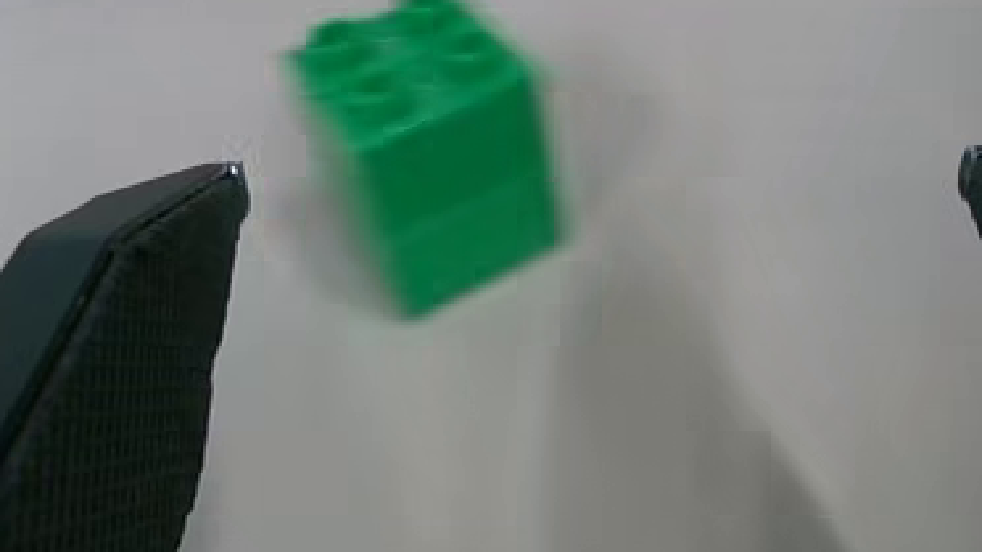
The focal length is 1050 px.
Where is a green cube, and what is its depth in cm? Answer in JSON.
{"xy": [423, 141], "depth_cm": 15.5}
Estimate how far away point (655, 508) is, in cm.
13.8
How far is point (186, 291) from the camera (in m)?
0.09
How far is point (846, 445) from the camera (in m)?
0.14
